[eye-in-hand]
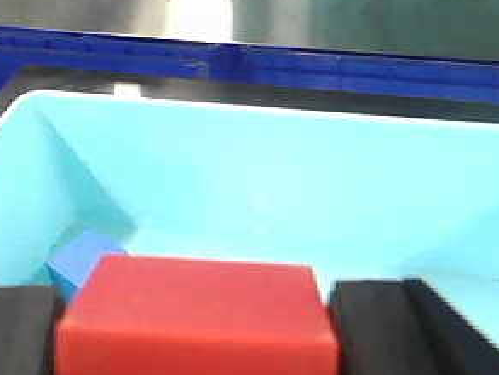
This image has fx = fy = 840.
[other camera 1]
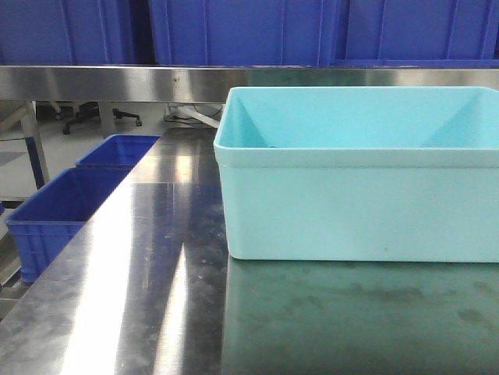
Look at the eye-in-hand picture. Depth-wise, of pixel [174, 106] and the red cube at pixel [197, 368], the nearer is the red cube at pixel [197, 368].
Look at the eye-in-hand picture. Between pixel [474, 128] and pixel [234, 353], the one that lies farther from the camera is pixel [474, 128].
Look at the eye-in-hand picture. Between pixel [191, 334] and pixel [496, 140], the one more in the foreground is pixel [191, 334].
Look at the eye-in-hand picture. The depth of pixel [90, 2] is sixty-three centimetres.
